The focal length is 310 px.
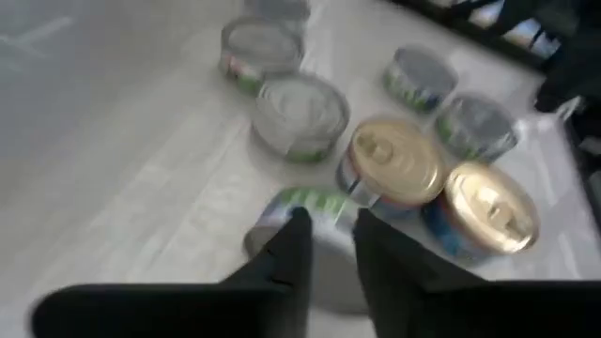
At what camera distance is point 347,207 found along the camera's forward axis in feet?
0.517

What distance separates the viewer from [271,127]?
0.826ft

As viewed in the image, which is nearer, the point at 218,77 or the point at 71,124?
the point at 71,124

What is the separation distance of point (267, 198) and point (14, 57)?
0.248 meters

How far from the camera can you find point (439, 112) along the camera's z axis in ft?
1.284

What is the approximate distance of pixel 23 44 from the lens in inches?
10.55

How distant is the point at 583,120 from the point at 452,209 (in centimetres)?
44.6

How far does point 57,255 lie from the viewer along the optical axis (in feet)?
0.599

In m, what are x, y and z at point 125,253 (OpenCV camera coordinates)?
(-0.114, 0.053, 0.194)

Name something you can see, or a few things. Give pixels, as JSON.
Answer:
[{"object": "blurred tipped can", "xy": [312, 206]}]

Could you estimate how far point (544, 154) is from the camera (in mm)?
409

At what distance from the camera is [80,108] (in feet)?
0.809

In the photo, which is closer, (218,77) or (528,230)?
(528,230)

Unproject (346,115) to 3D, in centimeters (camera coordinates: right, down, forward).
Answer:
(4.1, -5.2, 28.3)

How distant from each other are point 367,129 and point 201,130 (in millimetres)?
146

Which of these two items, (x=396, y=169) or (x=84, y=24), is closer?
(x=396, y=169)

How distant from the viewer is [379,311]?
0.261 ft

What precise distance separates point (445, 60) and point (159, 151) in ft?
1.486
